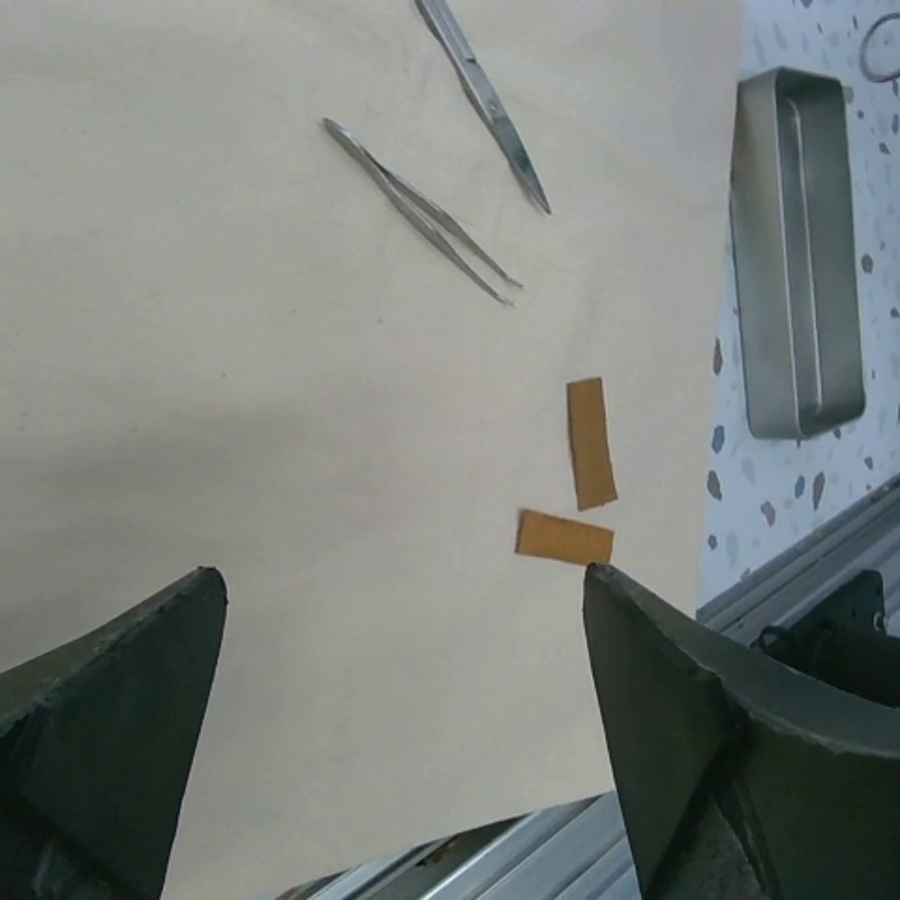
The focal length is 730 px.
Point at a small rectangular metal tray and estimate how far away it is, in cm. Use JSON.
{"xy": [777, 149], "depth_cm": 38.6}
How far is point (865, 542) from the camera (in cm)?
52.6
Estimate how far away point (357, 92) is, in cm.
25.0
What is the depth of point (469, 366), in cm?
28.6
